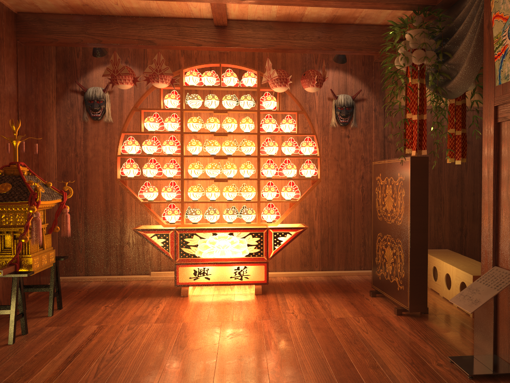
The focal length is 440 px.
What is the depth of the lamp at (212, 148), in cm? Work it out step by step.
Edge pixels: (203, 147), (220, 147)
Real span ≈ 16.9 cm
Span in the image = 220 - 203 = 17 px
Distance = focal length × real span / span in the image = 440 × 16.9 / 17 = 437.4 cm
